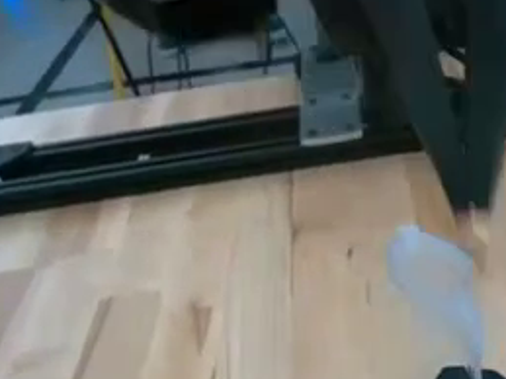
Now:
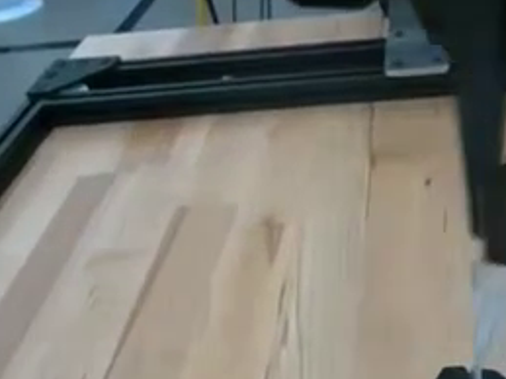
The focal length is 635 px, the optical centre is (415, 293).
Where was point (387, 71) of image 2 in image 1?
[303, 140]
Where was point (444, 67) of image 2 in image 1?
[358, 133]
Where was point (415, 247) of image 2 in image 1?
[340, 321]
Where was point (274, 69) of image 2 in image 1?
[191, 144]
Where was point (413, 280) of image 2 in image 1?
[340, 357]
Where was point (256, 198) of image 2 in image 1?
[181, 283]
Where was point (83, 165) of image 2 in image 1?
[0, 261]
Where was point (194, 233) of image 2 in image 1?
[119, 326]
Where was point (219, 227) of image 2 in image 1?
[145, 318]
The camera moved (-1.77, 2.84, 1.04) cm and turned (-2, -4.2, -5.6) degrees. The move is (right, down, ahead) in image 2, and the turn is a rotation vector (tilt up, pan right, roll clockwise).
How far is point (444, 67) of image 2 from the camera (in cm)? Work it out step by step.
Match in image 1: (358, 133)
Lens distortion: small
With the camera's turn undone = (358, 133) rotated by (2, 4.2, 5.6) degrees = (421, 107)
Disparity in y = 107 − 67 = 40 px
Pixels from centre = 107 − 293 = -186 px
Depth = (focal length × move down − pixels from centre × move ahead) ÷ disparity = (635 × 2.84 − (-186) × 1.04) ÷ 40 = (1803.4 − (-193.44)) ÷ 40 = 1996.84 ÷ 40 = 49.9 cm
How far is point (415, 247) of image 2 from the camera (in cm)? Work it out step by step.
Match in image 1: (340, 321)
Lens distortion: small
With the camera's turn undone = (340, 321) rotated by (2, 4.2, 5.6) degrees = (386, 294)
Disparity in y = 294 − 247 = 47 px
Pixels from centre = 294 − 293 = 1 px
Depth = (focal length × move down − pixels from centre × move ahead) ÷ disparity = (635 × 2.84 − 1 × 1.04) ÷ 47 = (1803.4 − 1.04) ÷ 47 = 1802.36 ÷ 47 = 38.3 cm
